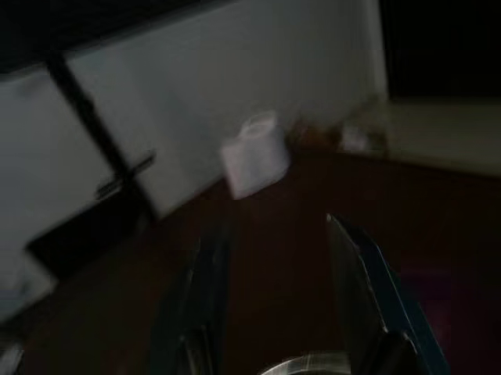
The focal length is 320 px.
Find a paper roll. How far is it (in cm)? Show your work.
Position in the image: (254, 152)
Endpoints: (222, 165), (285, 144)
Apparent size = √((285 - 222)² + (165 - 144)²) = 66 px
Real size ≈ 11.8 cm
Depth = focal length × real size / apparent size = 320 × 11.8 / 66 = 57.2 cm
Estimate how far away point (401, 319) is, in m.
0.067
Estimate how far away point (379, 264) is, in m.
0.080
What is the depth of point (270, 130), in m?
0.543
